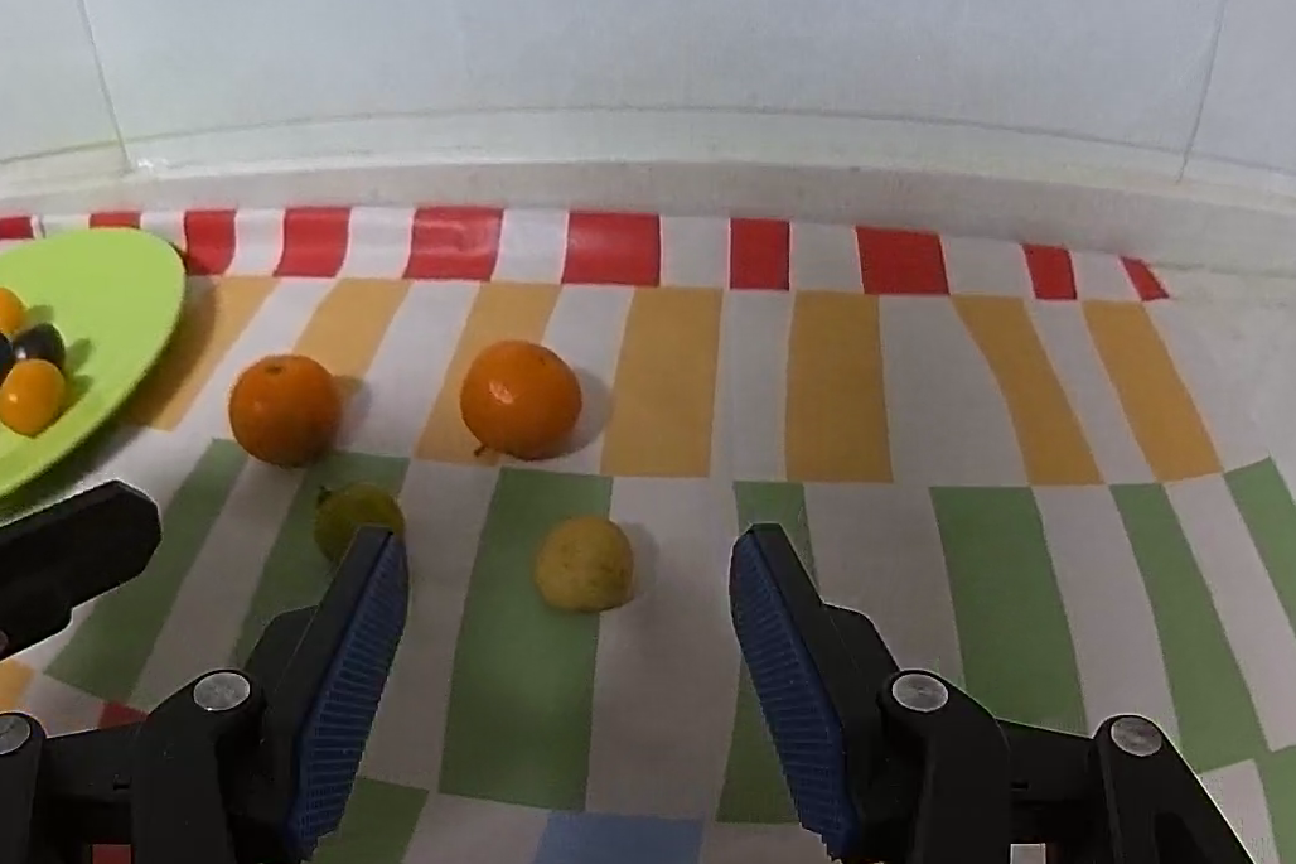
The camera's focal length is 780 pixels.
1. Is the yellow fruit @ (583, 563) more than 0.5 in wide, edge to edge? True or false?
true
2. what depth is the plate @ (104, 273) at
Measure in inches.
14.1 in
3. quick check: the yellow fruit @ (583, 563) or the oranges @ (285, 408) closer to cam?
the yellow fruit
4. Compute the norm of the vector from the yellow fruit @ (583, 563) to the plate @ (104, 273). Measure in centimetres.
30.8 cm
